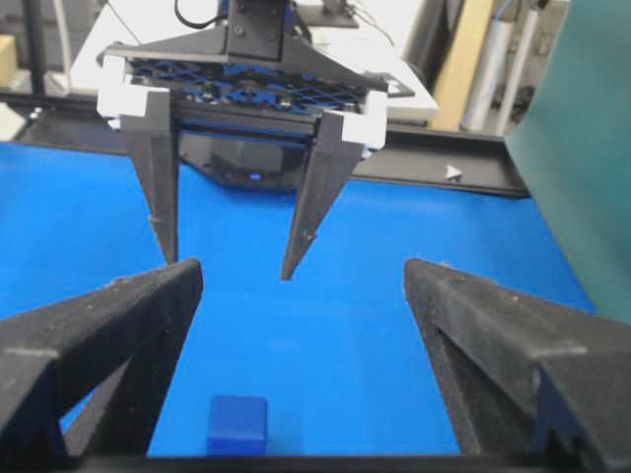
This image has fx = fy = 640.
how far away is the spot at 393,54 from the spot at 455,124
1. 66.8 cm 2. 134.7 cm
2. 134.7 cm
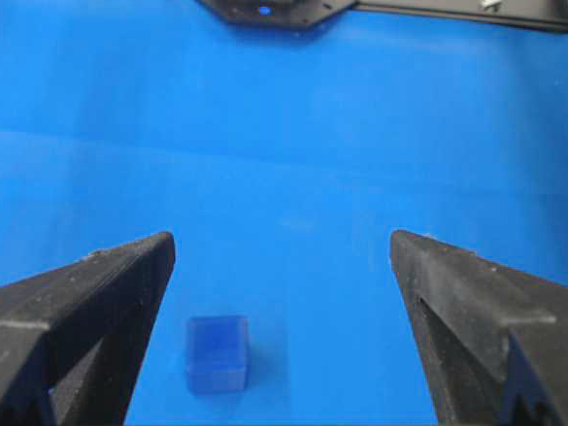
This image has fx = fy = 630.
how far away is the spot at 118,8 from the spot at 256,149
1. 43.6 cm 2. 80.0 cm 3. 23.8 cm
3. 23.8 cm
